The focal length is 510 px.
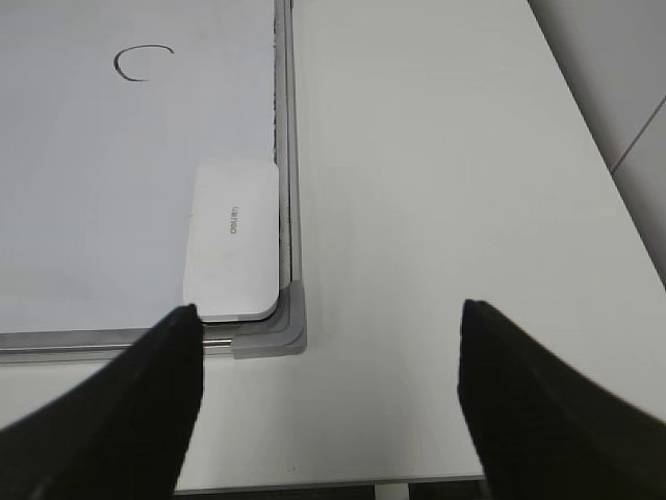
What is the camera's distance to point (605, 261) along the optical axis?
0.40 meters

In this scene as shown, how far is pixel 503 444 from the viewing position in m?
0.10

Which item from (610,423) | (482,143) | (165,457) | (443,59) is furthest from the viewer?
(443,59)

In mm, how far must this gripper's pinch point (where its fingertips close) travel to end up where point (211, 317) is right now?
209

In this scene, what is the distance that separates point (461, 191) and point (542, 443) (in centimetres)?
36.2

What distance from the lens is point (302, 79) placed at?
0.50 metres

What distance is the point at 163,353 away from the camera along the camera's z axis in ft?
0.31

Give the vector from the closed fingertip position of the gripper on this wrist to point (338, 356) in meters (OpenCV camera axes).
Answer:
(0.003, 0.058, 0.218)

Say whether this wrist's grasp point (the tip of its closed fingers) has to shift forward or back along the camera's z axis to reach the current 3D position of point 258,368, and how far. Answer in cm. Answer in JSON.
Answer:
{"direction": "forward", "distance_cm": 21.0}

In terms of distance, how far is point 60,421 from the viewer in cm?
7.3

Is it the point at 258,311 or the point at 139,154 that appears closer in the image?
the point at 258,311

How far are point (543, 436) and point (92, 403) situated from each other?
69 millimetres

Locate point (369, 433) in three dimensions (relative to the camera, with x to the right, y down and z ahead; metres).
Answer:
(0.021, 0.123, 0.312)

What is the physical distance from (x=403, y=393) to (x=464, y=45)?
0.39 metres

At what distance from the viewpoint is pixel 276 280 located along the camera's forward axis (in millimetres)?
330

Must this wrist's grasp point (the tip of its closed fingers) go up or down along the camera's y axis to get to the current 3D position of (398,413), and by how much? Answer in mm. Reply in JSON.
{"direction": "down", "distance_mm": 88}

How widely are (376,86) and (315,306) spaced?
0.25m

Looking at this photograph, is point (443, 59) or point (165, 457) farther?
point (443, 59)

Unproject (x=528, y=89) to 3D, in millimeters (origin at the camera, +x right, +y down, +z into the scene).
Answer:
(191, -141, 511)

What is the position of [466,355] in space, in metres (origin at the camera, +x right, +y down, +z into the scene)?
(0.029, 0.028, 0.115)

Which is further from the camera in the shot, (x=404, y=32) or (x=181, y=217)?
(x=404, y=32)

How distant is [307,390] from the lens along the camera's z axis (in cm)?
32.5

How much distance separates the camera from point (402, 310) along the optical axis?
1.184 feet

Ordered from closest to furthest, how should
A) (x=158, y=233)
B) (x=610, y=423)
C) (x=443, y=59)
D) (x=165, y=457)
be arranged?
(x=610, y=423)
(x=165, y=457)
(x=158, y=233)
(x=443, y=59)

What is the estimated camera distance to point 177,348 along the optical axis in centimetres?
9.9

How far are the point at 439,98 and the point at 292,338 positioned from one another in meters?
0.29

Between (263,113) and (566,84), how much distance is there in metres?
0.30
